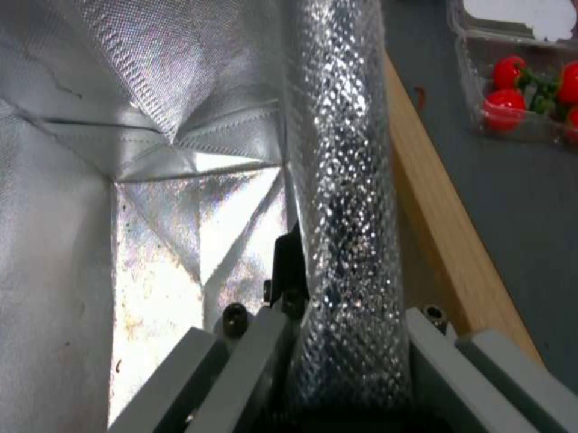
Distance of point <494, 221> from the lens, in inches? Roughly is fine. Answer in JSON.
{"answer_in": 9}
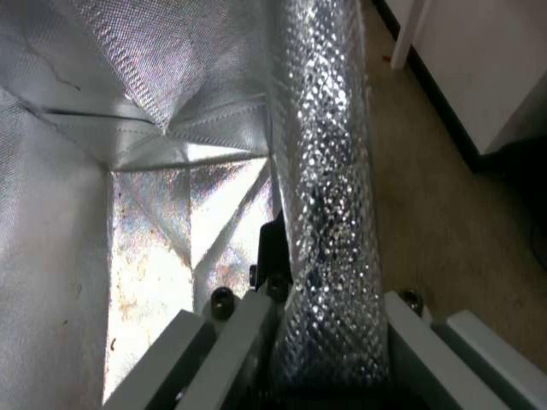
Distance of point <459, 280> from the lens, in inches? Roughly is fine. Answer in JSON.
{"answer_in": 29}
